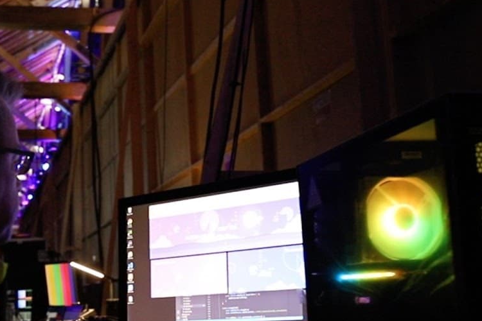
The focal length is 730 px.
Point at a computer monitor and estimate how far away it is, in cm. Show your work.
Pixel: (215, 264)
Edge pixels: (119, 270), (304, 260)
Span in the image = √((304 - 119)² + (270 - 260)²) = 185 px
Physical span ≈ 49.8 cm
Depth = focal length × physical span / span in the image = 730 × 49.8 / 185 = 196.5 cm
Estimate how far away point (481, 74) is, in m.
1.91
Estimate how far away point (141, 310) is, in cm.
214.0
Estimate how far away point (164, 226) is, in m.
2.12
